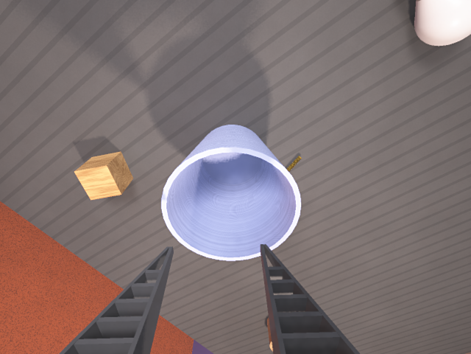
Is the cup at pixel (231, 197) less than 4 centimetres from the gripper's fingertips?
No

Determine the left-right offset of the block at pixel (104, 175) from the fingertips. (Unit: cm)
Left: 9.7 centimetres

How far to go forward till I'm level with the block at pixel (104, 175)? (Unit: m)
0.082 metres

